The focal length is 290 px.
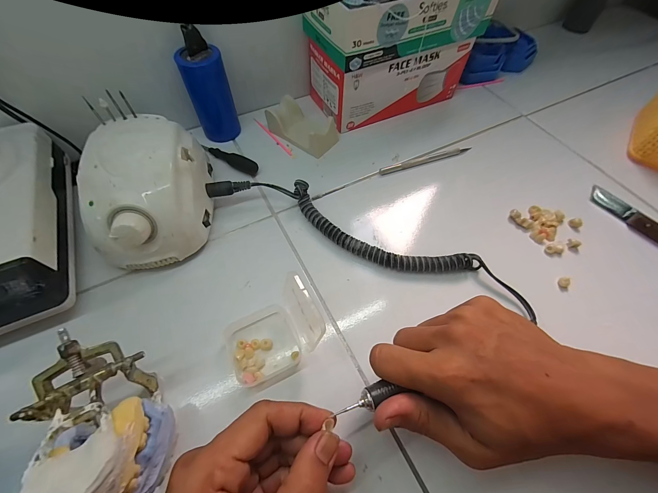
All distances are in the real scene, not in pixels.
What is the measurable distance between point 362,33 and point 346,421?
363 mm

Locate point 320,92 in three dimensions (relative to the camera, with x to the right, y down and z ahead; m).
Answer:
(-0.012, -0.213, 0.398)

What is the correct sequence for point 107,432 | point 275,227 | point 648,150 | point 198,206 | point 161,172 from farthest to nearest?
point 648,150, point 275,227, point 198,206, point 161,172, point 107,432

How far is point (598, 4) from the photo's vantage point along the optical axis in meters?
0.494

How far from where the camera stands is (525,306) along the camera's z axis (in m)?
0.273

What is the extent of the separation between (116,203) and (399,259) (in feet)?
0.858

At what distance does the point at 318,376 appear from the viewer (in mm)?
251

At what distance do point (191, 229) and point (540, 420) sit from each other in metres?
0.305

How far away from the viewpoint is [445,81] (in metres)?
0.406

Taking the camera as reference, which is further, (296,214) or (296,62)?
(296,62)

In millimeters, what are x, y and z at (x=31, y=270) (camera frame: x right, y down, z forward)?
(-234, 19, 227)

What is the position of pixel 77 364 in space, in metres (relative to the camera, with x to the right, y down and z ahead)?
(-0.172, 0.081, 0.197)

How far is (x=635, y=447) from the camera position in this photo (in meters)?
0.164

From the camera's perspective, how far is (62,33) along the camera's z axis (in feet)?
1.013

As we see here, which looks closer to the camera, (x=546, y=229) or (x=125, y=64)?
(x=546, y=229)

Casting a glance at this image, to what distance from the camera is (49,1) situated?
29.3 centimetres

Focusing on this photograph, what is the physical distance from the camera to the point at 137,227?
0.802 feet

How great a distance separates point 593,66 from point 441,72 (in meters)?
0.564

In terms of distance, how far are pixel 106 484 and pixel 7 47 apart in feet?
1.265

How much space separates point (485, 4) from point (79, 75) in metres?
0.474

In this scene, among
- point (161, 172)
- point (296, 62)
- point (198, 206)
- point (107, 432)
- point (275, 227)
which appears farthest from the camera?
point (296, 62)

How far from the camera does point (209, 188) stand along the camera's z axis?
0.311 metres
